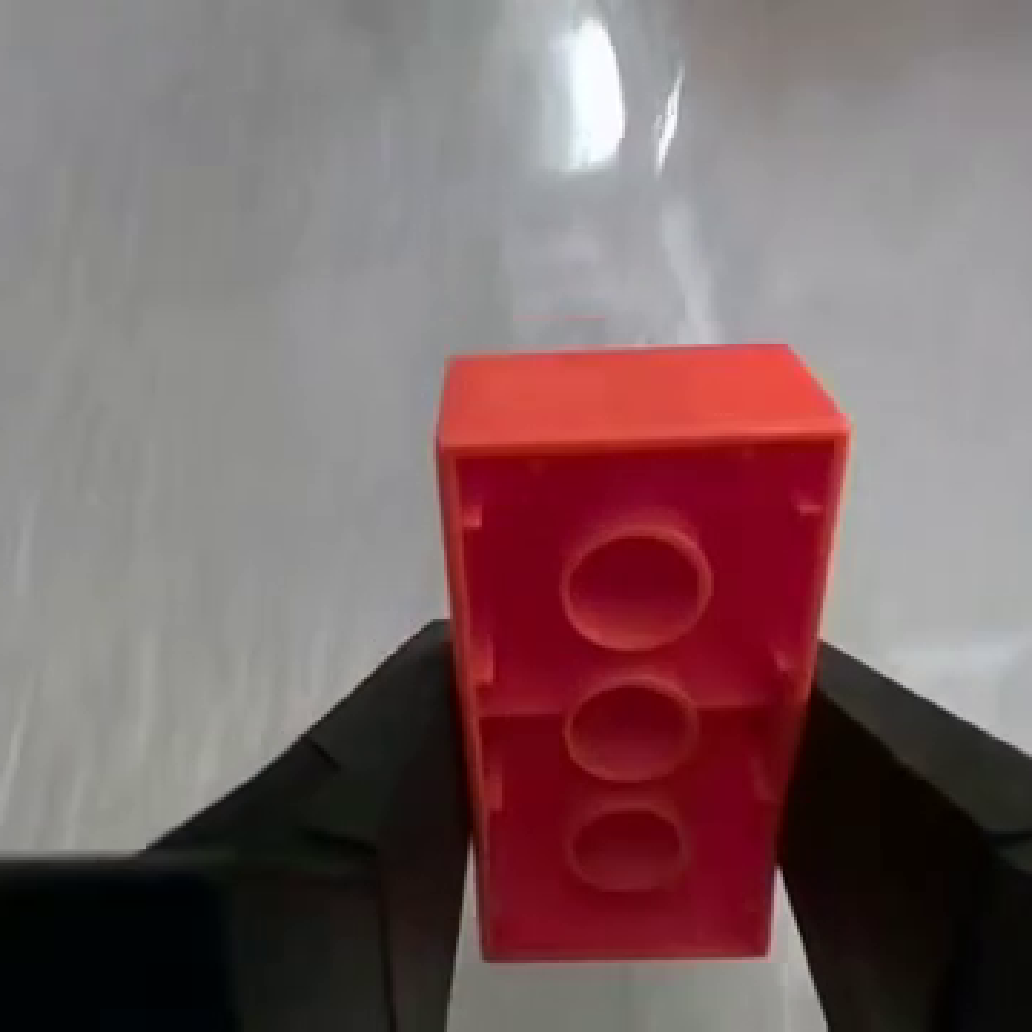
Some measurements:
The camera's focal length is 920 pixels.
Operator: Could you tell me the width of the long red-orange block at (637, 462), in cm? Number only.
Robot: 3.2
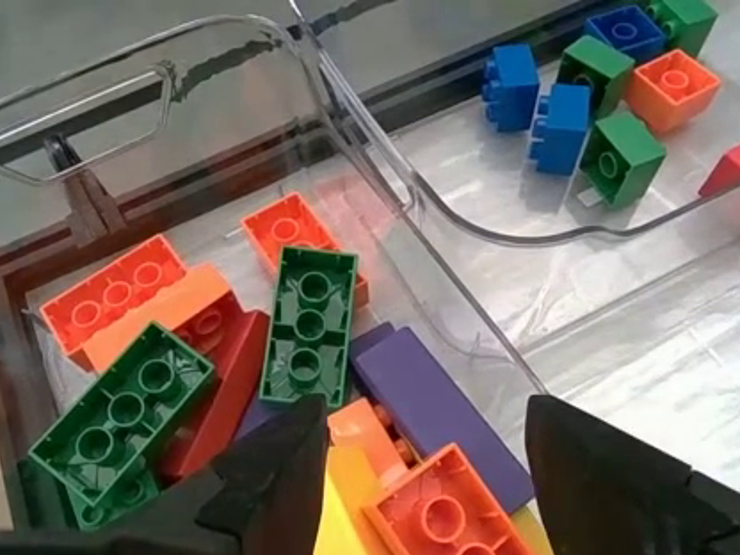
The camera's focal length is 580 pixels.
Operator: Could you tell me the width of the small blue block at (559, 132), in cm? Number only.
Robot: 2.5
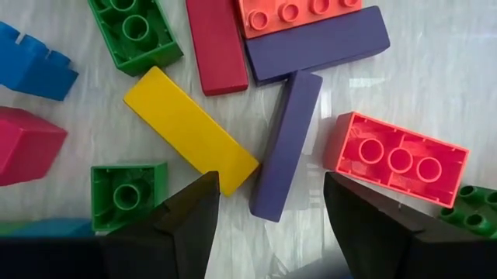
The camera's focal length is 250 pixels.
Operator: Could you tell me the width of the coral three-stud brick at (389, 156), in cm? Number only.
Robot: 3.1
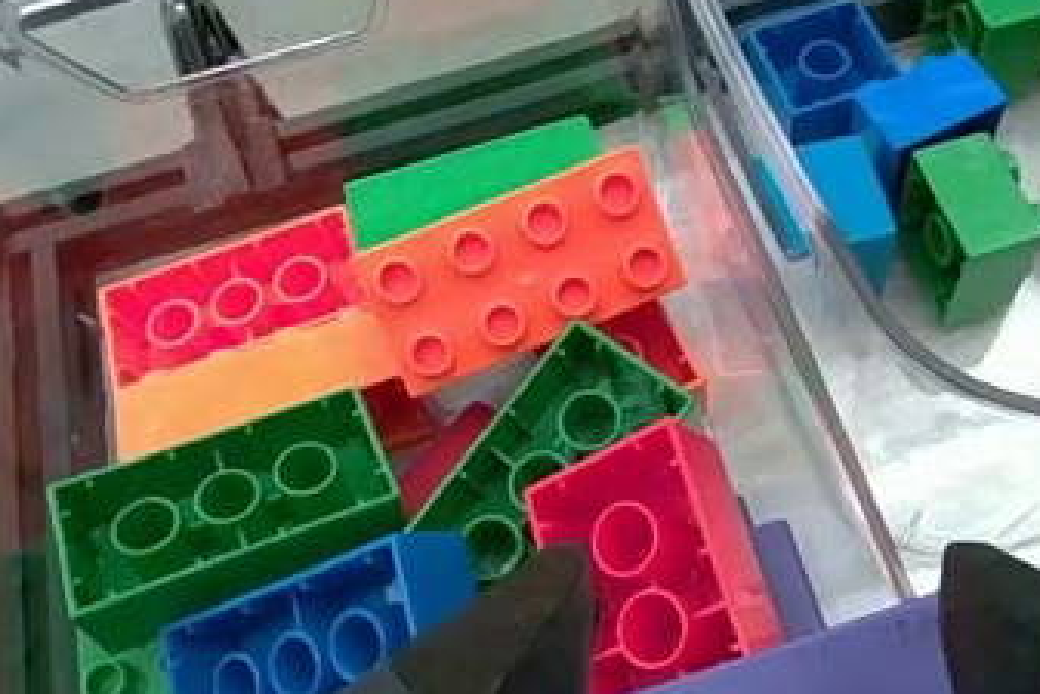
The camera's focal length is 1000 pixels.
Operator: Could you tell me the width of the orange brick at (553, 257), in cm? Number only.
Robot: 3.1
